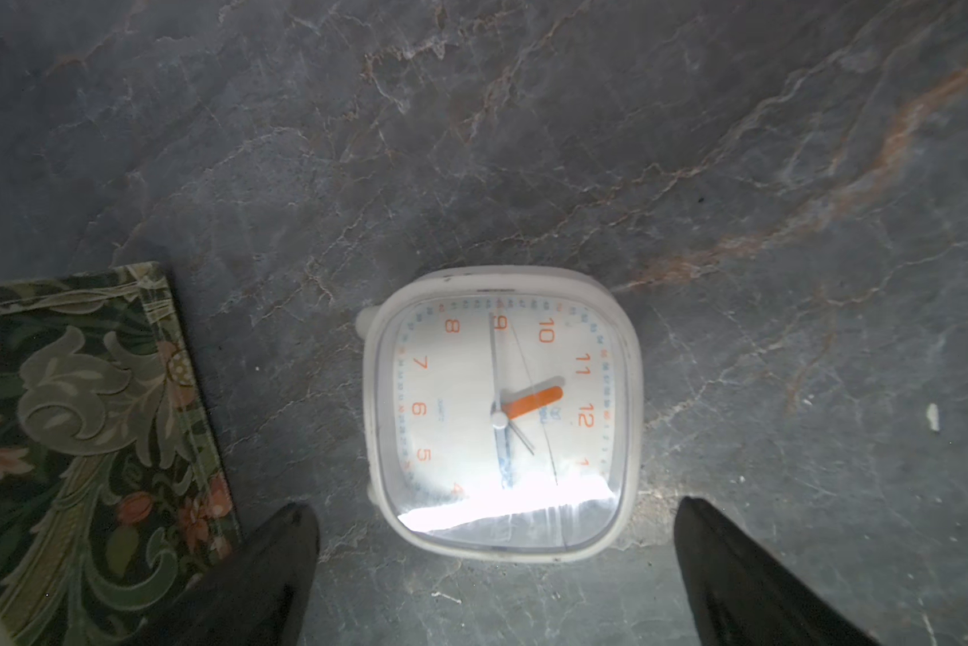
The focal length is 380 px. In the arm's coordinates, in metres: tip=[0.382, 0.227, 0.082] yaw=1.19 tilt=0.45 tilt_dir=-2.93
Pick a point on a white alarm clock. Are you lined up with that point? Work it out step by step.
White alarm clock: at (502, 363)
Where the gripper would land: (528, 445)
Error right in the image ≈ -0.009 m
Error up in the image ≈ 0.027 m
Image right, in the arm's axes = (cos(yaw), sin(yaw)) = (cos(1.19), sin(1.19)) = (0.372, 0.928)
Image up, in the arm's axes = (-sin(yaw), cos(yaw)) = (-0.928, 0.372)
Move = error right × image right + error up × image up = -0.009 × (0.372, 0.928) + 0.027 × (-0.928, 0.372) = (-0.028, 0.002) m
Target = tip + move = (0.382, 0.227) + (-0.028, 0.002) = (0.354, 0.229) m
Length of the move = √((-0.028)² + 0.002²) = 0.028 m
Lined up (within 0.02 m)? 0.028 ≥ 0.02, so no
